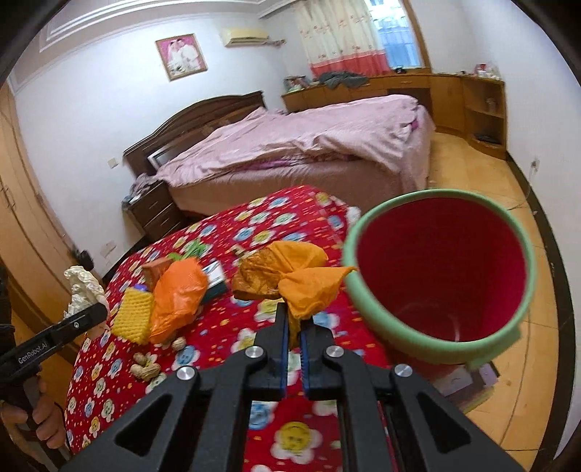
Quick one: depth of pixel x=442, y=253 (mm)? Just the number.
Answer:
313
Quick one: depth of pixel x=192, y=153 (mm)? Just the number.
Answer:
1885
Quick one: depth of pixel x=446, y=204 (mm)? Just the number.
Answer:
269
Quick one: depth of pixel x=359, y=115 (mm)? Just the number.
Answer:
1162
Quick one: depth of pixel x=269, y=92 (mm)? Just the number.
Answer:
2809
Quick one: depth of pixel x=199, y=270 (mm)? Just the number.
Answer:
286
